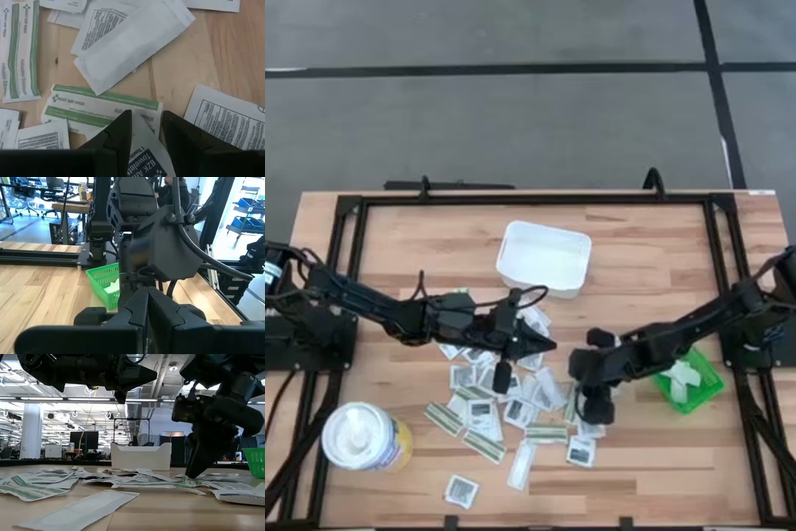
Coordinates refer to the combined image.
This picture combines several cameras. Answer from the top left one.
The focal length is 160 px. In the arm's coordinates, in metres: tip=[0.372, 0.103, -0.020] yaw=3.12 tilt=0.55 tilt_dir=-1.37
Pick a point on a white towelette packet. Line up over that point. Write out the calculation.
White towelette packet: at (144, 157)
Going straight down, the gripper lands at: (152, 115)
Gap right in the picture ≈ -0.005 m
Gap up in the picture ≈ -0.027 m
Picture right, in the arm's axes = (cos(yaw), sin(yaw)) = (cos(3.12), sin(3.12)) = (-1.000, 0.022)
Picture up, in the arm's axes = (-sin(yaw), cos(yaw)) = (-0.022, -1.000)
Move = gap right · picture right + gap up · picture up = -0.005 · (-1.000, 0.022) + (-0.027) · (-0.022, -1.000) = (0.006, 0.027) m
New position = tip + move = (0.372, 0.103) + (0.006, 0.027) = (0.378, 0.130) m
Length of the move = √(0.006² + 0.027²) = 0.028 m
Lined up before the move (within 0.02 m)? 0.028 ≥ 0.02, so no
